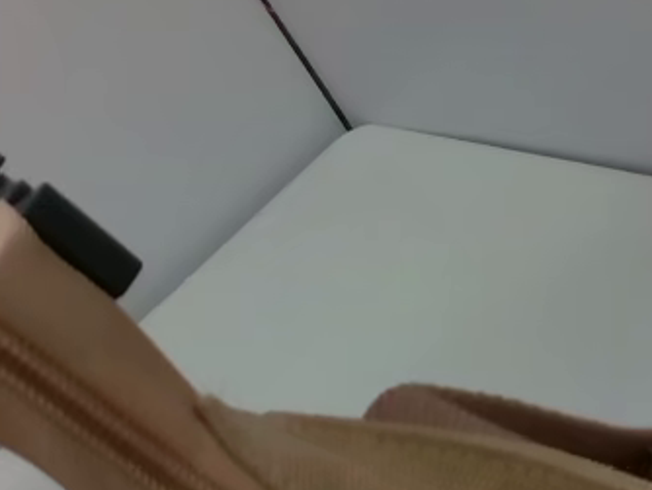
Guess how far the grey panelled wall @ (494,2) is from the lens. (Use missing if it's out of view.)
The camera is 60.4 centimeters from the grey panelled wall @ (494,2).
